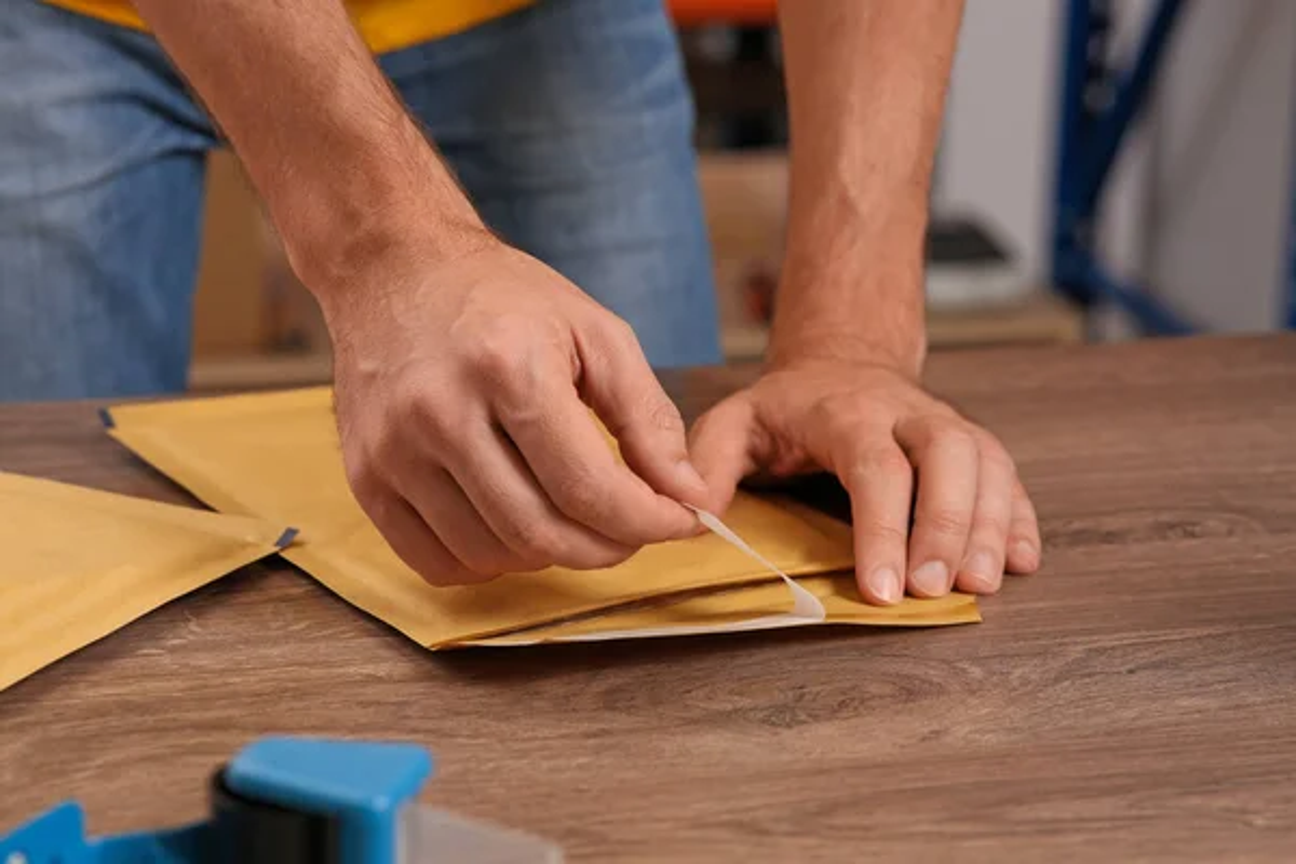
Prompt: How far is the yellow padded envelope seen at (379,584) from where the picture was taken?
(A) 68 cm
(B) 35 cm
Response: (A)

Prompt: How far does the white backing strip seen at (767,623) sit from the yellow padded envelope seen at (379,584)?
(A) 20 cm
(B) 11 cm
Response: (B)

Prompt: Pixel (154,655) and pixel (845,89): which one is nearer to the camera?
(A) pixel (154,655)
(B) pixel (845,89)
Response: (A)

Prompt: the depth at the white backing strip seen at (767,623)?
(A) 14 cm
(B) 65 cm
(C) 6 cm
(D) 30 cm
Response: (B)

Prompt: Can you tell how far pixel (834,549) is from the camera?
(A) 71 cm
(B) 152 cm
(C) 326 cm
(D) 33 cm
Response: (A)

